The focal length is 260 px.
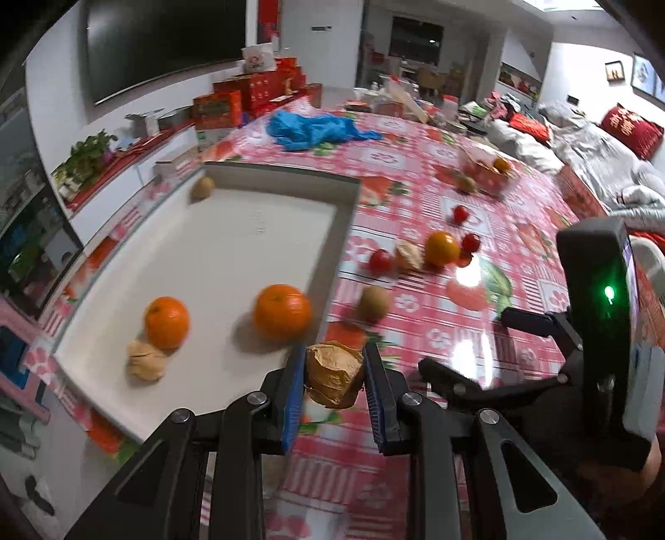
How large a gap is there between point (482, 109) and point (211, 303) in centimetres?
266.7

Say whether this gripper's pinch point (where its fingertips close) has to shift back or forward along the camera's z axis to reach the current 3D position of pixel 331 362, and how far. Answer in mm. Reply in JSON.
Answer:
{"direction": "back", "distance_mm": 30}

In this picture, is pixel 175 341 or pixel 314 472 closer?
pixel 314 472

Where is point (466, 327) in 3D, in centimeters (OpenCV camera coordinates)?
(11.2, 3.7, 19.5)

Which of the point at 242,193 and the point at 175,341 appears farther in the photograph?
the point at 242,193

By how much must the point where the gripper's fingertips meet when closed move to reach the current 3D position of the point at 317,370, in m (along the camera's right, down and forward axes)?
(-0.007, 0.000, -0.032)

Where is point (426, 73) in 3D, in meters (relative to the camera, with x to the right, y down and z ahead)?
(1.645, -3.790, 3.216)

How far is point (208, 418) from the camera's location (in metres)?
0.069

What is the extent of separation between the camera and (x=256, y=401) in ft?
0.246

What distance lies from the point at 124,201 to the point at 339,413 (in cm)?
167.7

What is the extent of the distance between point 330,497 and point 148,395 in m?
0.140

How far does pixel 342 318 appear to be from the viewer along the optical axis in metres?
0.195

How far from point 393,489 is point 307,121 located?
0.566 m

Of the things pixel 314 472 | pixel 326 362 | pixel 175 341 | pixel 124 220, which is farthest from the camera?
pixel 124 220

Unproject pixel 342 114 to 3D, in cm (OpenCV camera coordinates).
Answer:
(2.0, -44.2, 56.1)

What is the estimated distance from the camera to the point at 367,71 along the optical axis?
3.732 meters

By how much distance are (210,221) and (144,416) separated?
0.205m

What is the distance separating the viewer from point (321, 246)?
237 mm

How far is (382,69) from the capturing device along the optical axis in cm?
368.2

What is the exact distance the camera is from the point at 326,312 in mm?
157

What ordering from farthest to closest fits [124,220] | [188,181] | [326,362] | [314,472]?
[188,181]
[124,220]
[314,472]
[326,362]

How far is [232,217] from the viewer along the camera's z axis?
0.840 feet

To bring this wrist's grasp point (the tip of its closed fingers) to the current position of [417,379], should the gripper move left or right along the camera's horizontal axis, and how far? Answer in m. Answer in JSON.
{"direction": "right", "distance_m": 0.059}

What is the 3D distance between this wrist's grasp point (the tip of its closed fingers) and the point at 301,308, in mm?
43

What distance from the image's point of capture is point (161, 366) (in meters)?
0.140

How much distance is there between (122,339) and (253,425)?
0.177 metres

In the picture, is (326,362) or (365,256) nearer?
(326,362)
